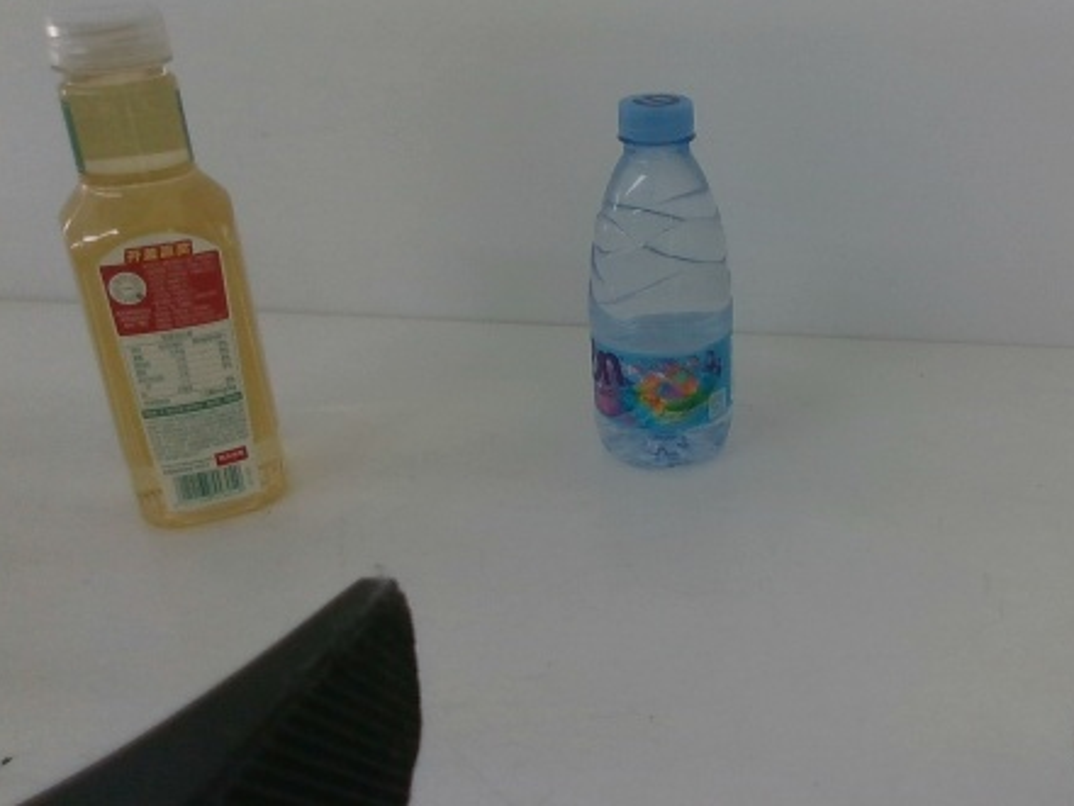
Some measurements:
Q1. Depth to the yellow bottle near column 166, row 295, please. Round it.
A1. 42 cm

